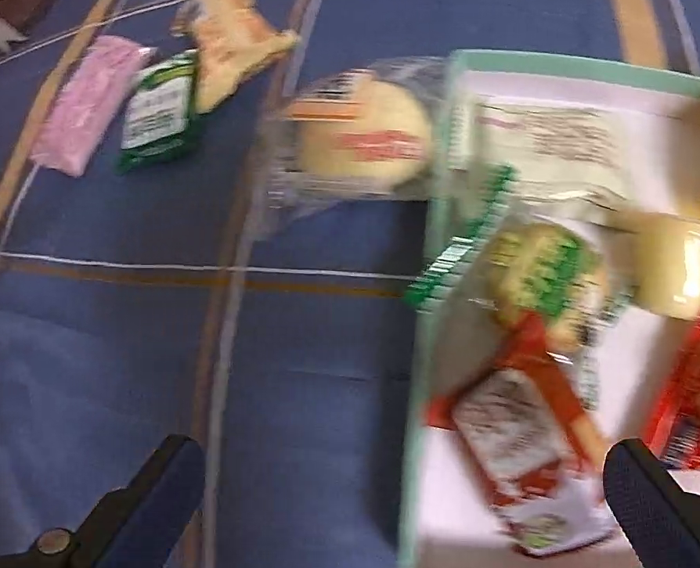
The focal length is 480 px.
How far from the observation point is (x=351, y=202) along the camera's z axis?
0.726 ft

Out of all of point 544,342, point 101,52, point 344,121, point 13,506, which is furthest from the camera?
point 101,52

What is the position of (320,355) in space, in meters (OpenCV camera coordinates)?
(-0.012, 0.030, 0.200)

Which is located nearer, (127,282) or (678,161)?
(678,161)

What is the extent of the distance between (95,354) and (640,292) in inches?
10.17

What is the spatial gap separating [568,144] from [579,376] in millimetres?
100

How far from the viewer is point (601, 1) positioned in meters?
0.23

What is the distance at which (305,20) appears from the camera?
0.895 feet

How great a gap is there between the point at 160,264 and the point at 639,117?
0.26 metres

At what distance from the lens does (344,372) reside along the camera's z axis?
0.20 meters

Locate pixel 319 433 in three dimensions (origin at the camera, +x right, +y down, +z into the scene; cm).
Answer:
(-1.3, 6.0, 18.9)

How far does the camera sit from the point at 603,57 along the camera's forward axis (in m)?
0.22

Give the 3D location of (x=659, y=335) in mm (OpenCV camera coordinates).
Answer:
(127, 21, 168)

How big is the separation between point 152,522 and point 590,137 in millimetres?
212

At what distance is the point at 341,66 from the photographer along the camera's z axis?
252 millimetres

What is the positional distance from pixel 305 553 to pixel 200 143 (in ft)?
0.71

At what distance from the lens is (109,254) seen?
0.24 m

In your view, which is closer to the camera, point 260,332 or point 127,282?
point 260,332

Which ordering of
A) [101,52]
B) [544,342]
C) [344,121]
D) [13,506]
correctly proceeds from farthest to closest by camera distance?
[101,52] > [13,506] > [344,121] > [544,342]

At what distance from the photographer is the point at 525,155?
188mm

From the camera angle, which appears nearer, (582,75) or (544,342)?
(544,342)

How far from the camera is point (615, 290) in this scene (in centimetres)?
16.5

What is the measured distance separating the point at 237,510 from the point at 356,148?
155 mm
